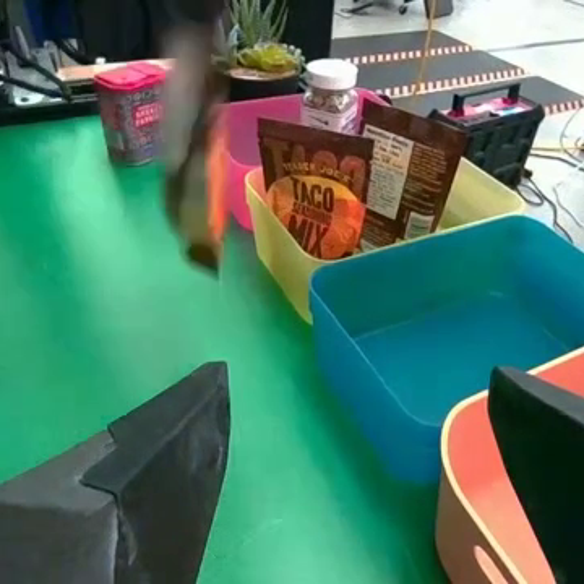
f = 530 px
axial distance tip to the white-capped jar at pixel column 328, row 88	394 mm
